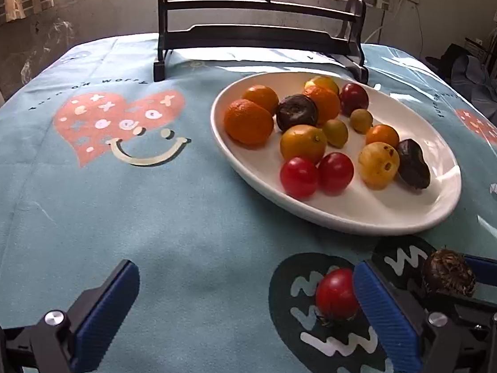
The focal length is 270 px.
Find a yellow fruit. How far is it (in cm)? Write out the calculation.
Pixel: (301, 139)
Opposite edges: (280, 141), (325, 146)
Size in the image = √((325 − 280)² + (146 − 141)²) = 45 px
Real size ≈ 3.6 cm
Depth = focal length × real size / size in the image = 270 × 3.6 / 45 = 21.6 cm
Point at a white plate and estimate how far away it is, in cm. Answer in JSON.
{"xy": [397, 210], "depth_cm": 20.2}
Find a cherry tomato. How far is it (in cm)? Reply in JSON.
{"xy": [335, 298], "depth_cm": 13.6}
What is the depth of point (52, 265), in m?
0.147
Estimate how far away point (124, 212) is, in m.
0.188
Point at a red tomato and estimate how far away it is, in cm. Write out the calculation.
Pixel: (298, 176)
Opposite edges: (280, 178), (317, 178)
Size in the image = 317 − 280 = 37 px
Real size ≈ 2.8 cm
Depth = focal length × real size / size in the image = 270 × 2.8 / 37 = 20.4 cm
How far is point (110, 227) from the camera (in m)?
0.177
